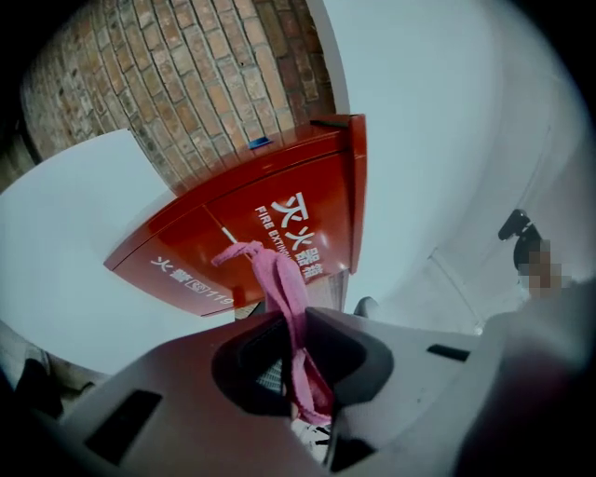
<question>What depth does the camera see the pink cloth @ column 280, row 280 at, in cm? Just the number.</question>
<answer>10.0</answer>
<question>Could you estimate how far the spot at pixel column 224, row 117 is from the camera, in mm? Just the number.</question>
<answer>345</answer>
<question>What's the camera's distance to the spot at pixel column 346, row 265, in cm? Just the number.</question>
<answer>34.3</answer>
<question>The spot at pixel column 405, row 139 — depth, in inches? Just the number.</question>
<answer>15.4</answer>
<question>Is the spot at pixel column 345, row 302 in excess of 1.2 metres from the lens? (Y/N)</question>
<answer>Y.</answer>
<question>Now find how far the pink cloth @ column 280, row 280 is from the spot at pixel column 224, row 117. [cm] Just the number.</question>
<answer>54.4</answer>
